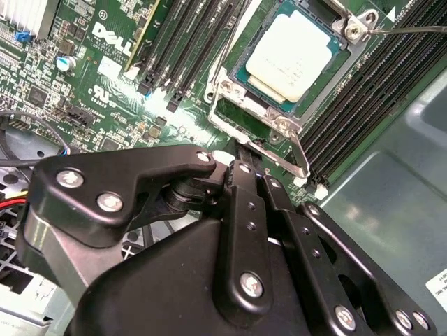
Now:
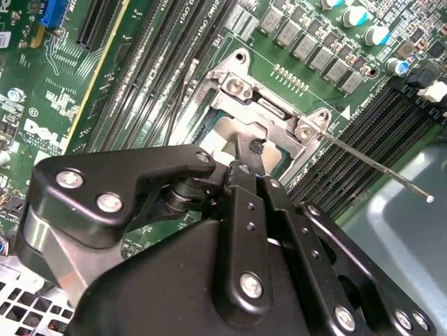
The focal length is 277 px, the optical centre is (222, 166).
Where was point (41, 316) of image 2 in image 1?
hidden
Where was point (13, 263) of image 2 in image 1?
hidden
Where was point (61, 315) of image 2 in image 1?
hidden
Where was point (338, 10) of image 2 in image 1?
out of view
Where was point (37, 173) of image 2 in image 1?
on the gripper
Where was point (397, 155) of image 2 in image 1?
[436, 57]
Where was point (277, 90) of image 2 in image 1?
out of view
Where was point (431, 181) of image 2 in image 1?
out of view
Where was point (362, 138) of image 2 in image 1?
[405, 41]
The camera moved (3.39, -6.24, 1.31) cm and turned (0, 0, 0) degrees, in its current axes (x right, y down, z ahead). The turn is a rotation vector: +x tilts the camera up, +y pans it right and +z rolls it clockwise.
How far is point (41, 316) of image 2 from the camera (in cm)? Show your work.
In image 1: hidden, so can't triangulate
Depth ≈ 22.7 cm
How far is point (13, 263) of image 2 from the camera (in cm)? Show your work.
In image 1: hidden, so can't triangulate
Depth ≈ 23.1 cm
